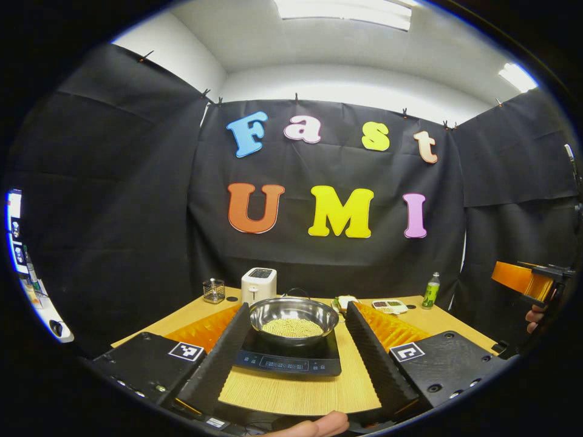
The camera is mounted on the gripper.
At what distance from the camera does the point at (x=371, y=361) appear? The point at (x=371, y=361) sits about 6.9 cm away.
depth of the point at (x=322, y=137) The depth is 103.6 cm.
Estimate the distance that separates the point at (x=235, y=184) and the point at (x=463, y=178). Around 142.6 cm.
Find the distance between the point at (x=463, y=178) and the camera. It's about 86.1 cm away.
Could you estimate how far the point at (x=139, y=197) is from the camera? 66.3 cm from the camera.
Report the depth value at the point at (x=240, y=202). That's 100.7 cm.
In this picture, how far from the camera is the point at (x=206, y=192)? The camera is 99.8 cm from the point at (x=206, y=192).
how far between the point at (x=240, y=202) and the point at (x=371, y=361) 100.5 cm or so.
